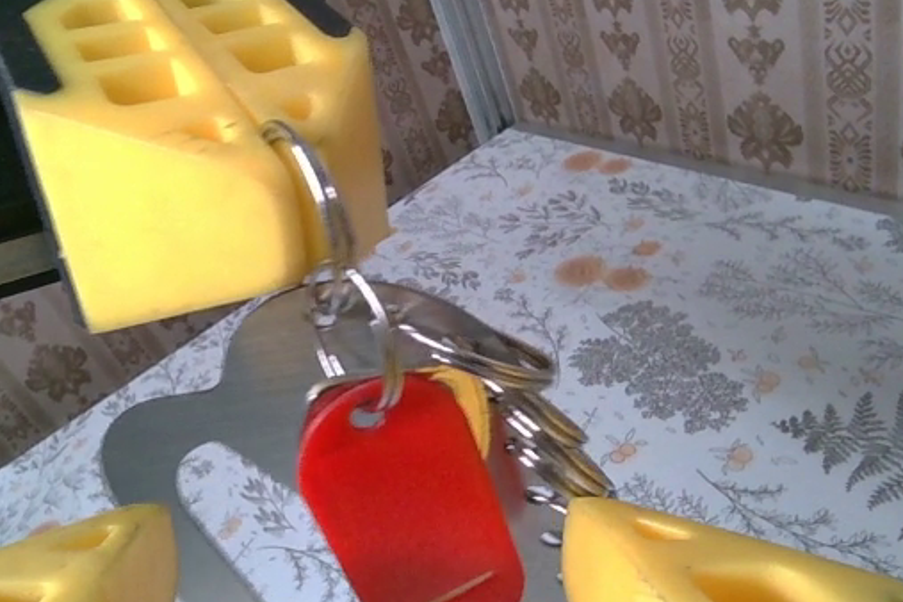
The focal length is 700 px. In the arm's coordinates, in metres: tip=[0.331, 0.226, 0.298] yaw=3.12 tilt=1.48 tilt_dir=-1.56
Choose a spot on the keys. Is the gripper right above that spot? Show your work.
Keys: at (551, 456)
Where the gripper would land: (370, 533)
Gap right in the image ≈ 0.026 m
Gap up in the image ≈ 0.003 m
Image right, in the arm's axes = (cos(yaw), sin(yaw)) = (cos(3.12), sin(3.12)) = (-1.000, 0.022)
Image up, in the arm's axes = (-sin(yaw), cos(yaw)) = (-0.022, -1.000)
Move = gap right × image right + gap up × image up = 0.026 × (-1.000, 0.022) + 0.003 × (-0.022, -1.000) = (-0.026, -0.002) m
Target = tip + move = (0.331, 0.226) + (-0.026, -0.002) = (0.305, 0.224) m
Distance to move = √((-0.026)² + (-0.002)²) = 0.026 m
Lined up (within 0.02 m)? 0.026 ≥ 0.02, so no
